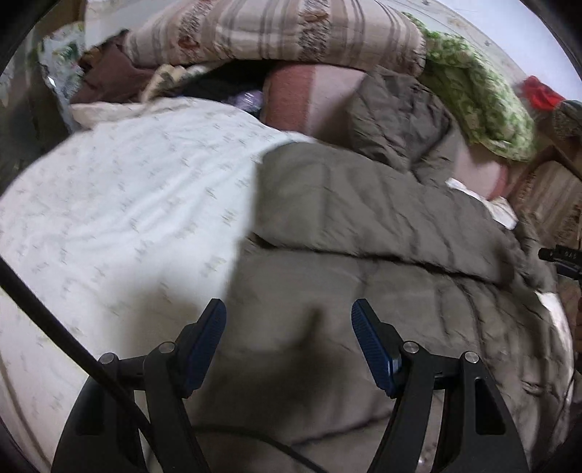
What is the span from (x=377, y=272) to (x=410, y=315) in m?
0.051

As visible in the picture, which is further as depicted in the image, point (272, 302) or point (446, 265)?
point (446, 265)

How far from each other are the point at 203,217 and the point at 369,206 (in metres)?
0.175

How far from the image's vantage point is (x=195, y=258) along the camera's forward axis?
20.0 centimetres

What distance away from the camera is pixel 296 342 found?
138mm

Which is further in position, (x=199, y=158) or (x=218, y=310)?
(x=199, y=158)

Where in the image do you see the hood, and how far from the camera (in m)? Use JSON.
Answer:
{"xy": [396, 120], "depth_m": 0.316}

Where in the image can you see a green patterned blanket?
(479, 95)

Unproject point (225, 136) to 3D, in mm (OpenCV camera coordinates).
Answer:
(-120, -201, 372)

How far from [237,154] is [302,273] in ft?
0.825

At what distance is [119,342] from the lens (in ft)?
0.424

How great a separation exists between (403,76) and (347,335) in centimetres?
47.3

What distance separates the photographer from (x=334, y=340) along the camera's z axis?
0.144 meters

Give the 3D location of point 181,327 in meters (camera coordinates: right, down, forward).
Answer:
(-0.087, 0.067, 0.156)

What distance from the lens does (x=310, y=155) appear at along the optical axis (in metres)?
0.247

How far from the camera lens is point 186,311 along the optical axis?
16.6cm

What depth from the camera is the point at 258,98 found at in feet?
1.547

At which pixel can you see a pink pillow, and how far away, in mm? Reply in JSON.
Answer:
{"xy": [312, 98], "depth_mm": 413}

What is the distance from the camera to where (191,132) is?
14.01 inches

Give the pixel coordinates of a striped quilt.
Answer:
[276, 32]

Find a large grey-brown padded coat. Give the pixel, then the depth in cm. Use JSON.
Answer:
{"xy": [382, 276], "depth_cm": 19.1}

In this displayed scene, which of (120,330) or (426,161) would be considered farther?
(426,161)

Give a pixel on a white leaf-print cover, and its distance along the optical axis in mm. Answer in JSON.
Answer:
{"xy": [127, 203], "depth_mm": 229}
